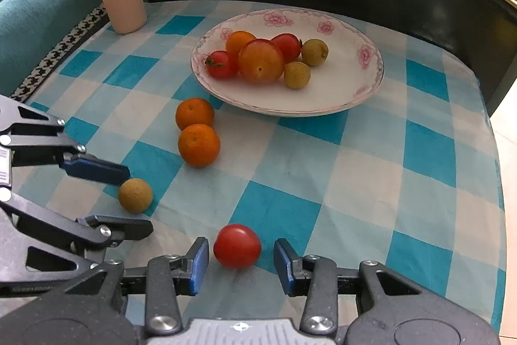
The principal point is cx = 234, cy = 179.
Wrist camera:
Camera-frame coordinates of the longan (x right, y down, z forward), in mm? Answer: (-74, 8, 179)
